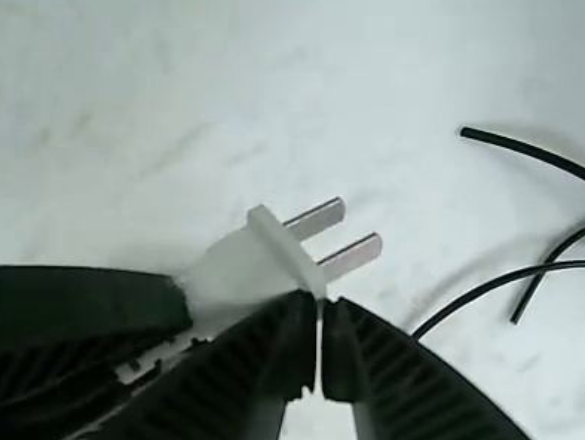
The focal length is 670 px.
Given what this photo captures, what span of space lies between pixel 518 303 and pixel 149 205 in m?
0.168

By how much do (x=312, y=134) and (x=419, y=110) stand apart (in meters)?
0.051

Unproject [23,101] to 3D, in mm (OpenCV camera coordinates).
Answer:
(-113, -50, 294)

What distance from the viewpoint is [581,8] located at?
0.316 metres

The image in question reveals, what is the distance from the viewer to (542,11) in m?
0.315

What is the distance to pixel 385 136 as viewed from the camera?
303mm

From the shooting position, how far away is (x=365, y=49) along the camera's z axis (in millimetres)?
308

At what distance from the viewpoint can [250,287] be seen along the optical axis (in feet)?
0.492

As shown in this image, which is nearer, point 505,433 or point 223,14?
point 505,433

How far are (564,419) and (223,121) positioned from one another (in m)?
0.200

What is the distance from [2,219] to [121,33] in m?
0.093

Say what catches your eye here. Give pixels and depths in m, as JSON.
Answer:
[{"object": "bare white desk", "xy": [97, 52], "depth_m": 0.299}]

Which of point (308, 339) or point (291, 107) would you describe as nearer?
point (308, 339)

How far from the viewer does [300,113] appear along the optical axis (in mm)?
302

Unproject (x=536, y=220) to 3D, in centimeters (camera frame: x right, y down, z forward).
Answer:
(11.2, 0.0, 30.2)

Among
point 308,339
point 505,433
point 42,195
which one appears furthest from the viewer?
point 42,195

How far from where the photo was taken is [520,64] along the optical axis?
0.311 meters

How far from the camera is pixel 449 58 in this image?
1.016 feet
